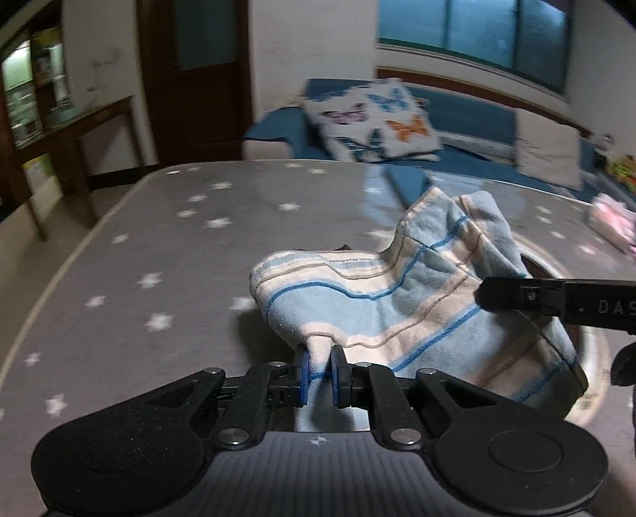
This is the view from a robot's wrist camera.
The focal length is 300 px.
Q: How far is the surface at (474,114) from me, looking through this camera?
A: ~1477 mm.
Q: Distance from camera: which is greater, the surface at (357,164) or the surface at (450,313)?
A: The surface at (357,164).
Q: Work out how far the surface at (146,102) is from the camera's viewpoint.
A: ~1613 mm.
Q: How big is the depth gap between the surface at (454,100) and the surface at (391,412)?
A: ~1380 mm.
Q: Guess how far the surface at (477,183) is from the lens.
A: ~495 mm.
